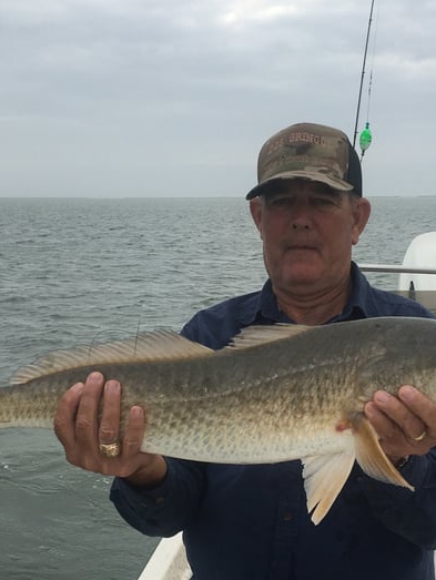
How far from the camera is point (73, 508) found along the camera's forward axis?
10.4 m

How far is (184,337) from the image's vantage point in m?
3.14

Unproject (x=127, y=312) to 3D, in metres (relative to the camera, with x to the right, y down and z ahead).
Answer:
(-2.84, 0.71, 24.91)

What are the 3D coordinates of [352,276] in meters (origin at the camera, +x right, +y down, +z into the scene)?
(0.54, -0.05, 3.17)

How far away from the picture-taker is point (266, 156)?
315 cm

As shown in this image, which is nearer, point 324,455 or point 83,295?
point 324,455

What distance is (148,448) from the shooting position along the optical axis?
112 inches

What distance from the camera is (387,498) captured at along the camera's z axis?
246 cm

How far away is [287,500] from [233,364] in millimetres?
548

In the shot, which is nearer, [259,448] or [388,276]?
[259,448]

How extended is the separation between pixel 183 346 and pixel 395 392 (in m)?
0.83

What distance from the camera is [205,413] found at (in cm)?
287

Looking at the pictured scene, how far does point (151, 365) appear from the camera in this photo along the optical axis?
2992mm

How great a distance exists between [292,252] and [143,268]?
118 ft

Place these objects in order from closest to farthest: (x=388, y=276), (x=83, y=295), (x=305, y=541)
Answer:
(x=305, y=541), (x=388, y=276), (x=83, y=295)

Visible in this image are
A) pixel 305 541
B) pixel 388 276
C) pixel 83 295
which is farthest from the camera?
pixel 83 295

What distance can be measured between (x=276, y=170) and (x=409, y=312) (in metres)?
0.79

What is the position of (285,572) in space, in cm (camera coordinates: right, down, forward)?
(23, 95, 260)

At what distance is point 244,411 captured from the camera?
2.85 meters

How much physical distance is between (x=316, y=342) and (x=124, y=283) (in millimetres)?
30199

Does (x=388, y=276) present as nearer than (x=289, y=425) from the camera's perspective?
No

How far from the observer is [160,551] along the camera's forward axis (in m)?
5.63

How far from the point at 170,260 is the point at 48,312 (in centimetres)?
1870
